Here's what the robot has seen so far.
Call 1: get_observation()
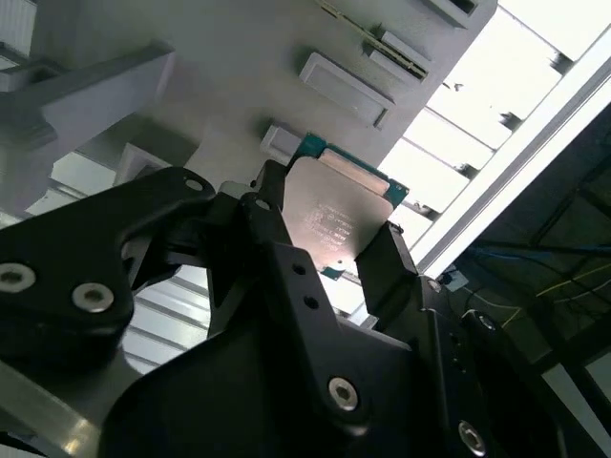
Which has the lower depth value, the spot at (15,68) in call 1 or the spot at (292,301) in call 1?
the spot at (292,301) in call 1
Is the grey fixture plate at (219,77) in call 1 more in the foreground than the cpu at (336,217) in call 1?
no
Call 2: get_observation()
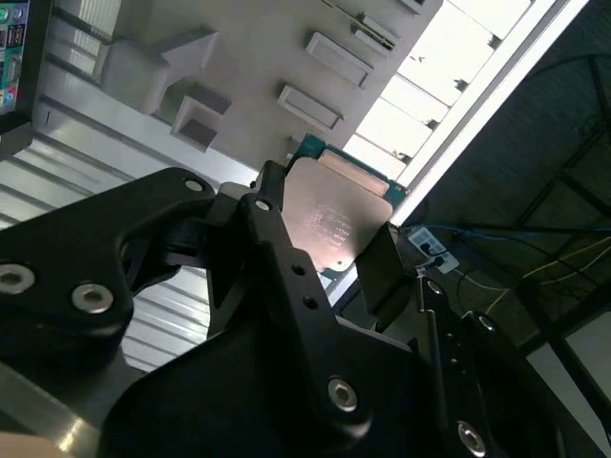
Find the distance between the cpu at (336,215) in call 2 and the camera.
about 0.14 m
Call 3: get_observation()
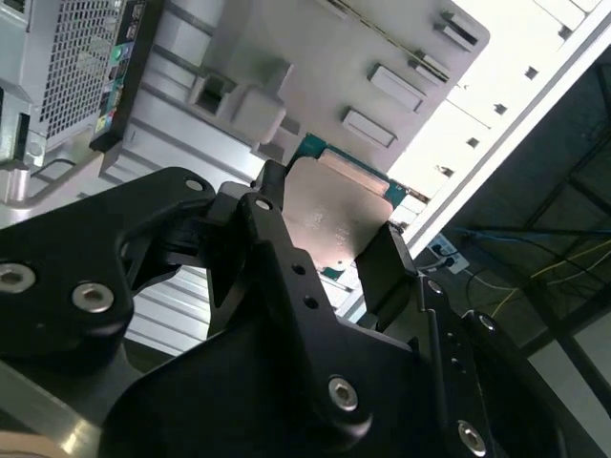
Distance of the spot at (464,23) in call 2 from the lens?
about 0.30 m
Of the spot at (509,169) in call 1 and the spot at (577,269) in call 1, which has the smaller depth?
the spot at (509,169) in call 1
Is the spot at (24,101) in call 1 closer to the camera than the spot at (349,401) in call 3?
no
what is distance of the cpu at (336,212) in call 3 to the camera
about 0.14 m
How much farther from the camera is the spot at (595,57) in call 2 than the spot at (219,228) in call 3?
0.95 m
